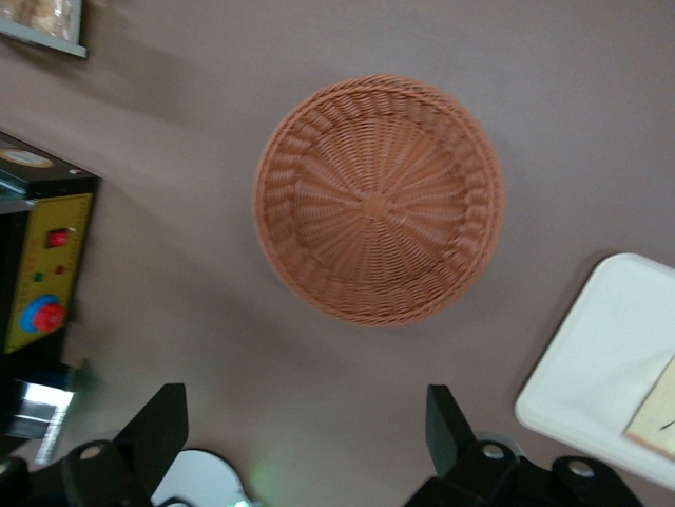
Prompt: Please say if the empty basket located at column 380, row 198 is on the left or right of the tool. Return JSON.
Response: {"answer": "right"}

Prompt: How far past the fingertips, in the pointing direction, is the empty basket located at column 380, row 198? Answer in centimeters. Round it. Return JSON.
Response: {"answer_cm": 37}

